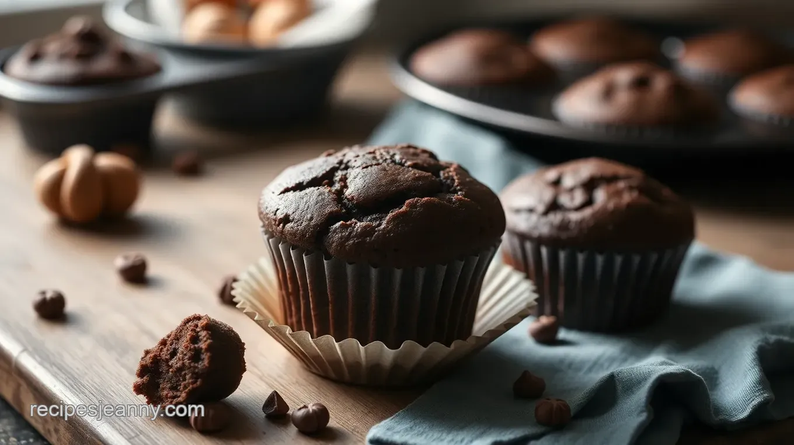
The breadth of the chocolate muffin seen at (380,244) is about 7 cm.
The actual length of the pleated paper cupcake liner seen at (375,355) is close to 9 cm.
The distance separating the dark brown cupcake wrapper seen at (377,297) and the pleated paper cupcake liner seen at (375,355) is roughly 2 cm.
